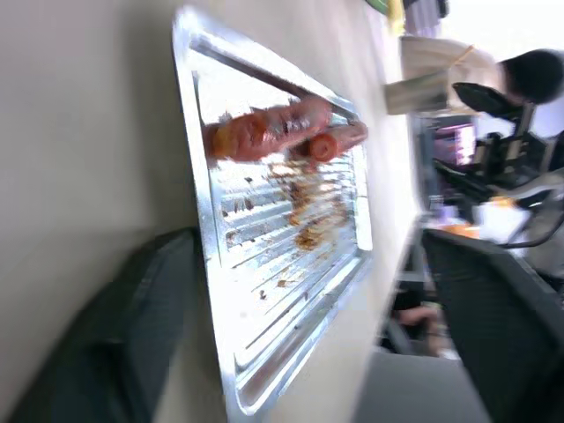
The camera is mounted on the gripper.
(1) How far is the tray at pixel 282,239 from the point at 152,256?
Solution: About 8.6 cm.
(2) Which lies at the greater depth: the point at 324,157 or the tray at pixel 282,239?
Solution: The point at 324,157.
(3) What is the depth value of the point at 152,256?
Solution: About 8.0 cm.
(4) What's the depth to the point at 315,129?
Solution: About 15.9 cm.
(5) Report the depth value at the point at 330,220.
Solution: About 21.9 cm.
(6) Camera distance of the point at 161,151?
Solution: About 9.4 cm.
